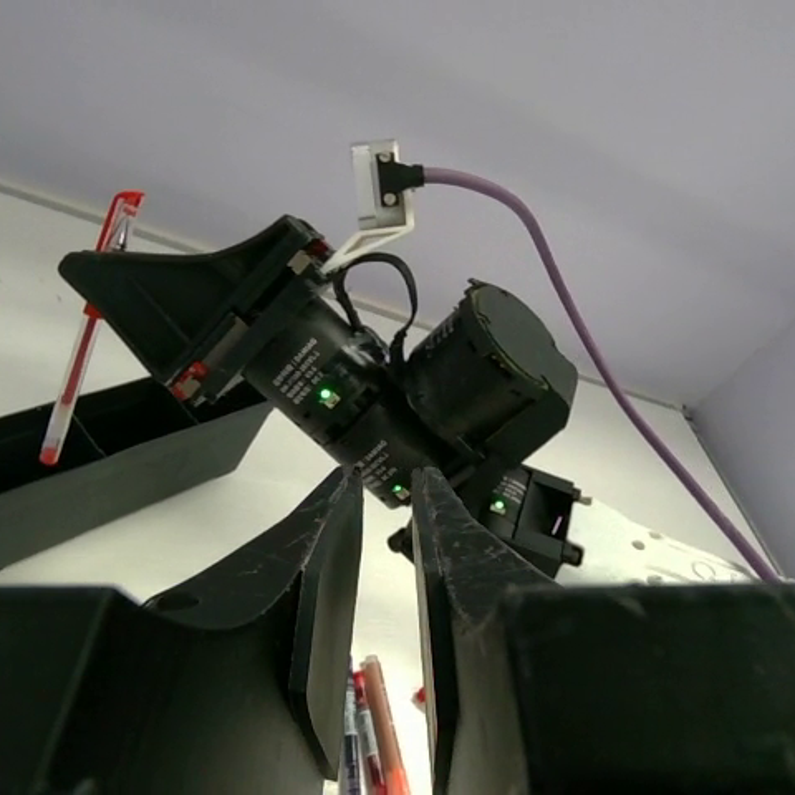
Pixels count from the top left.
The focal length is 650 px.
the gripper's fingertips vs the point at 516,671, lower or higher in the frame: higher
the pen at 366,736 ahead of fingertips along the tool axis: 2.3 cm
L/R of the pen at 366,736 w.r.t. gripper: left
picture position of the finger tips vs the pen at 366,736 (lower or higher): higher
